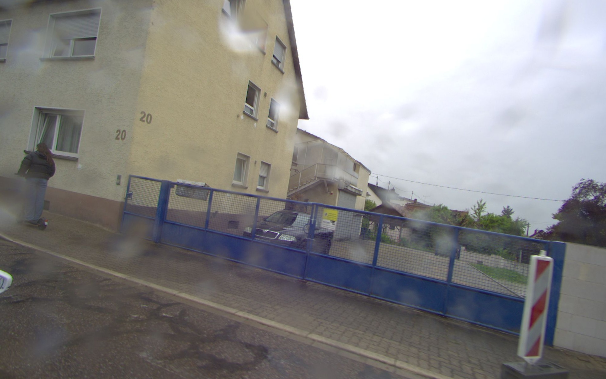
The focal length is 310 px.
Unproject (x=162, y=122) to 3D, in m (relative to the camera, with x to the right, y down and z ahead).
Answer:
(-4.11, -2.09, 9.02)

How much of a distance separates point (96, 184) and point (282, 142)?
9069mm

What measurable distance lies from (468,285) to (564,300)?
6.28 m

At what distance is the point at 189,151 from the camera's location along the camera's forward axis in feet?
33.3

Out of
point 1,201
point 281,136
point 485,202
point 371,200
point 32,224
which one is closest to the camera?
point 32,224

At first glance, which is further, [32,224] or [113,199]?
[113,199]

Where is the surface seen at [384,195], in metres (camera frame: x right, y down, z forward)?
(16.87, -0.50, 65.81)

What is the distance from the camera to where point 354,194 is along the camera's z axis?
84.6 feet

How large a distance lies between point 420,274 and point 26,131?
14046 mm

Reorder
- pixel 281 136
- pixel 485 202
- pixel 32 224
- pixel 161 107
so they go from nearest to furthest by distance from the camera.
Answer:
pixel 32 224 → pixel 161 107 → pixel 281 136 → pixel 485 202

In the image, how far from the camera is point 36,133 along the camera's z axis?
996 centimetres

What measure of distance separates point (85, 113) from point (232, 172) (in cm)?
507

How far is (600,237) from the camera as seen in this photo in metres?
32.3

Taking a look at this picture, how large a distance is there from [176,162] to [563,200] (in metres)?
41.0

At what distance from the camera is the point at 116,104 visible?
27.8ft

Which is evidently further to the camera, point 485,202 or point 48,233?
point 485,202

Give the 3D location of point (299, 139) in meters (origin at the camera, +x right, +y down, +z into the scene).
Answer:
(-0.39, -4.35, 23.99)

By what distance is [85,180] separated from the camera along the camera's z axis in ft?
28.6

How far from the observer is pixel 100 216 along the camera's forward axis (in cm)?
837

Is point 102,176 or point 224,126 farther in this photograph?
point 224,126

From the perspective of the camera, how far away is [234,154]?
12.4 meters

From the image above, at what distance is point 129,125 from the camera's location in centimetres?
823

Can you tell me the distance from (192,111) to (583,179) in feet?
133
